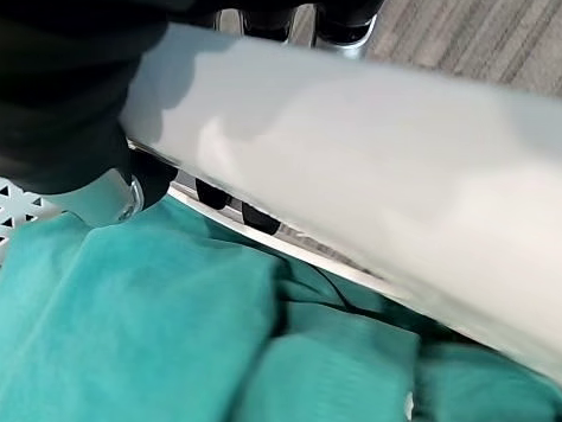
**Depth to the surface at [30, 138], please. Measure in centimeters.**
5.6 centimeters

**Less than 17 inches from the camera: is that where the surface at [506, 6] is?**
no

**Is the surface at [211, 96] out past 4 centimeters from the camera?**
yes

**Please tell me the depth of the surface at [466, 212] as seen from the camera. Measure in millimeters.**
59 millimeters

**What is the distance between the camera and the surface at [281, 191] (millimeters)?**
65 millimeters

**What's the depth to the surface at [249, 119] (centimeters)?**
6.4 centimeters

